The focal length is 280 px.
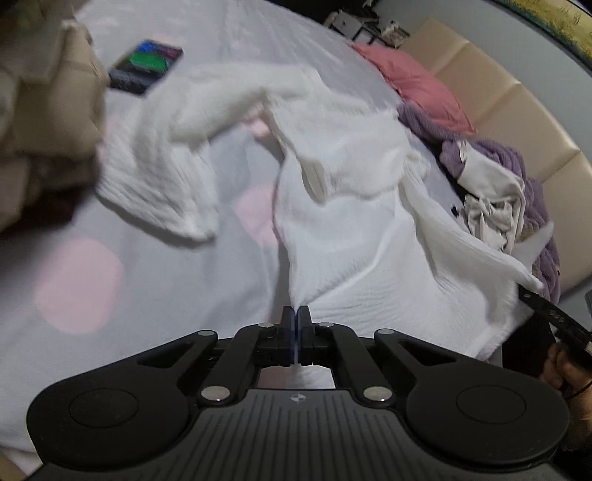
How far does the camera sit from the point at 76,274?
0.476 ft

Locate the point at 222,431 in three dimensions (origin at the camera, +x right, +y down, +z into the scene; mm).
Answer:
(-16, 38, 46)

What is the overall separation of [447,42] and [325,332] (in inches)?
70.81

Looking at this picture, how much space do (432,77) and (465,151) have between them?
775 millimetres

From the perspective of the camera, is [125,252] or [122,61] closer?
[125,252]

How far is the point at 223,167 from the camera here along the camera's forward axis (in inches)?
10.43

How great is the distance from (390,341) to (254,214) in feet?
0.637

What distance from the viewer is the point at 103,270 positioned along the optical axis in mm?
158

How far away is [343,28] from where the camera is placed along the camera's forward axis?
4.763ft

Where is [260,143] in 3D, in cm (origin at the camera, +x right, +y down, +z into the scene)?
(-4.7, -12.6, 31.4)

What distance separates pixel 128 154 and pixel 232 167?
110 millimetres

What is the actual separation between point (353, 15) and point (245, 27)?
149.7cm

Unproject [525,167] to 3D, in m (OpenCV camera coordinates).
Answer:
(0.983, -0.345, 0.855)

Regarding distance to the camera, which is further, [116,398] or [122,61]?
[122,61]

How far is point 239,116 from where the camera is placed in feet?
0.999

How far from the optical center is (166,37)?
0.375 m

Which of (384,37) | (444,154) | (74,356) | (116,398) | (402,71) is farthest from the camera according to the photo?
(384,37)

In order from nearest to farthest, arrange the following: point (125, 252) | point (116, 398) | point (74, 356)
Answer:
point (116, 398)
point (74, 356)
point (125, 252)

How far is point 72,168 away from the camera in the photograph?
151mm

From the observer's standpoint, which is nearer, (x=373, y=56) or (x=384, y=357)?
(x=384, y=357)

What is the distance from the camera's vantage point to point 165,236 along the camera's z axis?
0.198 metres

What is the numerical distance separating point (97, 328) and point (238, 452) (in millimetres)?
155

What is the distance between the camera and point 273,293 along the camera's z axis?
22.1cm
